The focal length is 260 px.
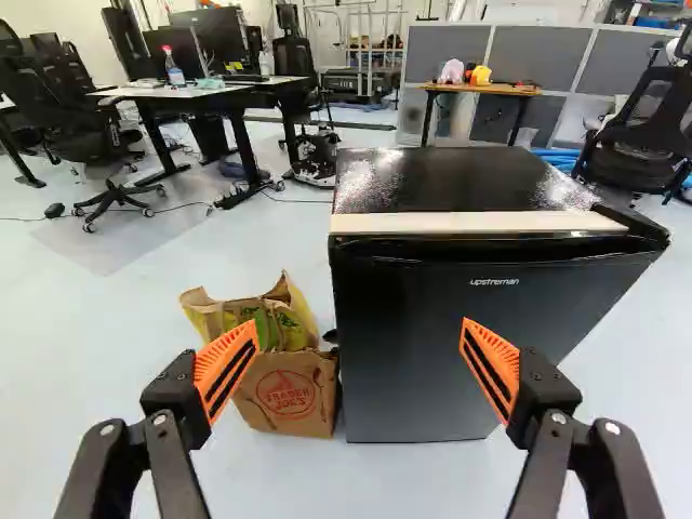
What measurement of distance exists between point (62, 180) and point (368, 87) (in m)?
4.721

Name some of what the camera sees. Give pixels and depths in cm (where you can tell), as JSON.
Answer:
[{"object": "brown paper bag", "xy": [289, 390], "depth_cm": 77.8}, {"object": "fridge", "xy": [454, 357]}]

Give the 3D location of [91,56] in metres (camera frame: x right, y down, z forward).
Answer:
(-4.361, -3.505, 4.005)

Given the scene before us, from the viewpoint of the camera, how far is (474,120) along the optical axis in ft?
9.289

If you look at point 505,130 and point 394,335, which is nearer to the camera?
point 394,335

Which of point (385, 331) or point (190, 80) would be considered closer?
point (385, 331)

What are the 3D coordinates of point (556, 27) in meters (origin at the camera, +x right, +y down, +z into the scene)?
(1.714, -2.084, 2.129)

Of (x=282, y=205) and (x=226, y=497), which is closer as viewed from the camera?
(x=226, y=497)

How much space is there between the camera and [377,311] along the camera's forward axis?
404 millimetres

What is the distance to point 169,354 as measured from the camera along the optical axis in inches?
42.21

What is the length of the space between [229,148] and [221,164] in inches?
26.77

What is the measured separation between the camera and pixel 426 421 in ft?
2.329

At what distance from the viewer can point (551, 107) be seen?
2.514 m

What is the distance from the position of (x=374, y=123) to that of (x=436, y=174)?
4.269 meters

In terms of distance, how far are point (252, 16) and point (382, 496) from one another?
885.0 cm

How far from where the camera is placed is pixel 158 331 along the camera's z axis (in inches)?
45.62

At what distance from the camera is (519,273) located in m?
0.354

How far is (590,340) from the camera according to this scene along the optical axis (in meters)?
1.116
